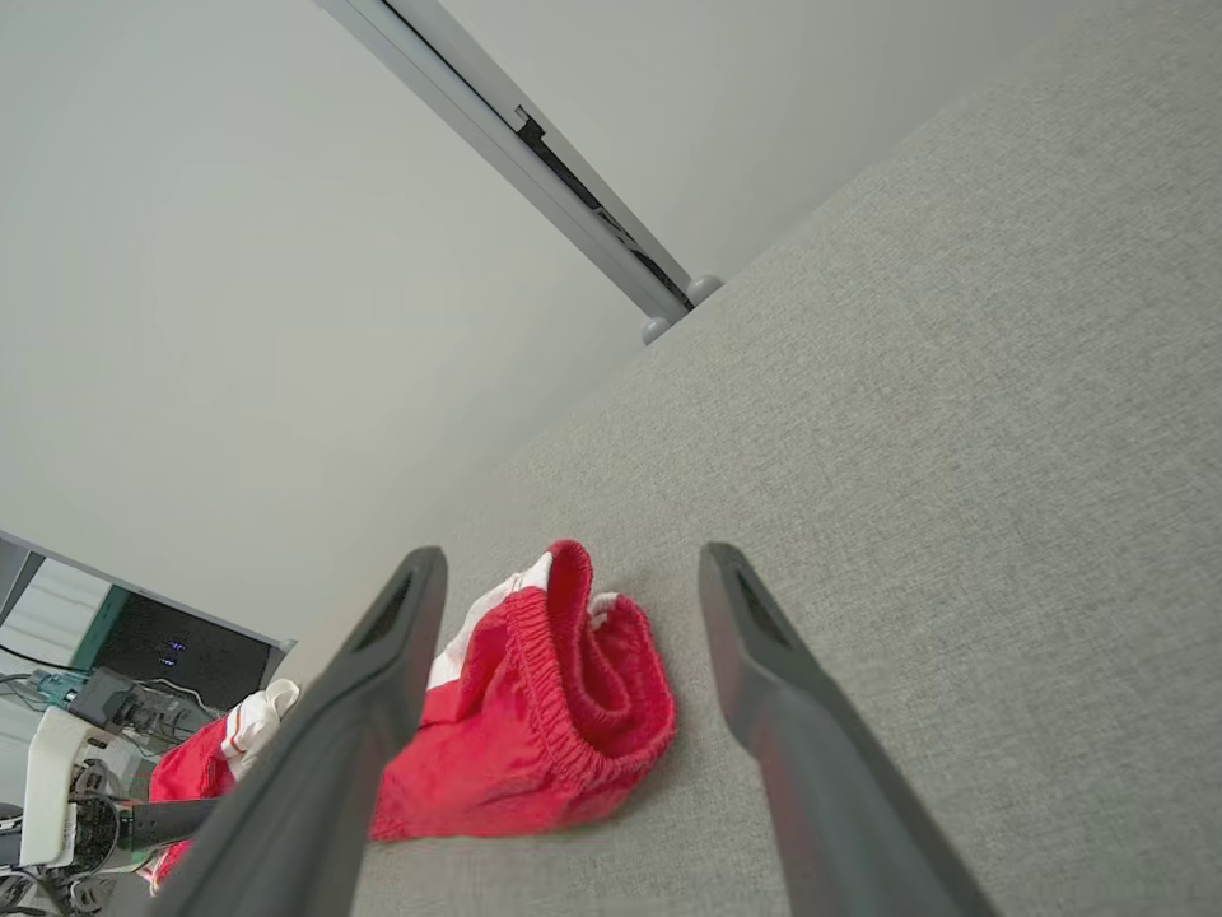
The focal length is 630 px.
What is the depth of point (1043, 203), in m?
0.259
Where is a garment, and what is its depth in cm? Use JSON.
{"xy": [541, 726], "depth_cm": 23.2}
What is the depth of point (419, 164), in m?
0.625
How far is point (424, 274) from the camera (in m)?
0.698
